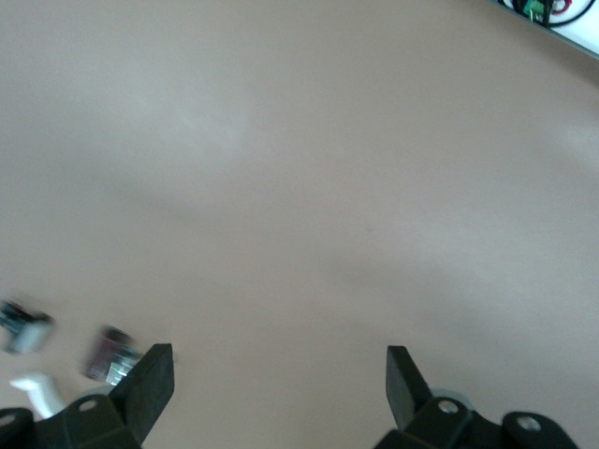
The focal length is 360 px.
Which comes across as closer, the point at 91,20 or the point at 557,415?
the point at 91,20

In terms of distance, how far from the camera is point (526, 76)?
0.44 meters

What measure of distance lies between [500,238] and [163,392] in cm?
43.9

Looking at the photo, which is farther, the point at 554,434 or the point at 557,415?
the point at 557,415

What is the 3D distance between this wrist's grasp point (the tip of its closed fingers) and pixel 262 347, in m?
0.32

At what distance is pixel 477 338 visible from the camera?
46.6 cm

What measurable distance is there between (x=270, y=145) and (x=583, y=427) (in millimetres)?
548

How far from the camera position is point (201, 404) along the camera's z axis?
481mm

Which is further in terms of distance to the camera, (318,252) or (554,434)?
(318,252)

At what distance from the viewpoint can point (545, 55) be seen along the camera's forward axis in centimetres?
43.6

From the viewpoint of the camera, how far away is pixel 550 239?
45.4 centimetres

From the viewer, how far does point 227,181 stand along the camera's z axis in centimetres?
45.4

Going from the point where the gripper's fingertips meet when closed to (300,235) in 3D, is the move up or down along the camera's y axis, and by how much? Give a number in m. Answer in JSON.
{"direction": "up", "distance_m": 0.054}

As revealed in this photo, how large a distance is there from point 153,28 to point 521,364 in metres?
0.63

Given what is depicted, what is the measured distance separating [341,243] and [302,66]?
0.730 feet

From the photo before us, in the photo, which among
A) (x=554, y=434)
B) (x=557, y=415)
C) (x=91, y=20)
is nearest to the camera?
(x=554, y=434)

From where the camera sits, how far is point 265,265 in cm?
46.3

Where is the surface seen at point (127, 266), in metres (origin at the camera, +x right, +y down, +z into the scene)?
(-0.226, 0.049, 0.466)

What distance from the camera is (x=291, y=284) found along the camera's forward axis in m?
0.46

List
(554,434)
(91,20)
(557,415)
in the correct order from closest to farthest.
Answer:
(554,434) < (91,20) < (557,415)

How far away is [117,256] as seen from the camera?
465 millimetres

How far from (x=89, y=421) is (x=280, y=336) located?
385 millimetres

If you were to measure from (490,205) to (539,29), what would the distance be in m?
0.22

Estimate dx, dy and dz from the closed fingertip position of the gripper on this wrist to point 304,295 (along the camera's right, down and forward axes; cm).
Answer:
(1.3, 2.3, 30.1)

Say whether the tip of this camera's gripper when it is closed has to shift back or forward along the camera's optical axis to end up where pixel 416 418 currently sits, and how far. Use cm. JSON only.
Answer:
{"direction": "back", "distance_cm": 6.3}

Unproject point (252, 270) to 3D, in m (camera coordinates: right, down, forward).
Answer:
(-0.064, 0.054, 0.464)

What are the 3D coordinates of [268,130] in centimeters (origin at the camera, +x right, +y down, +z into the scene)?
(-4.2, -12.1, 44.8)
